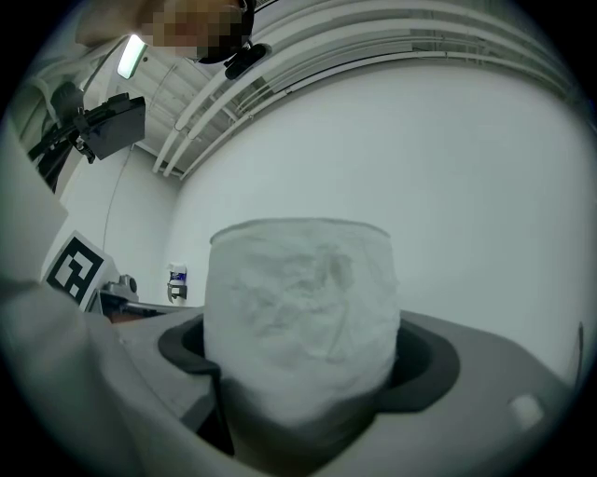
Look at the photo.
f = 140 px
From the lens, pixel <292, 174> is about 60.8 cm away.
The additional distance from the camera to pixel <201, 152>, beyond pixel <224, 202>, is 89.5 cm.
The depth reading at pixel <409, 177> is 36.3 cm.
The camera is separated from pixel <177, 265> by 80.3 cm.
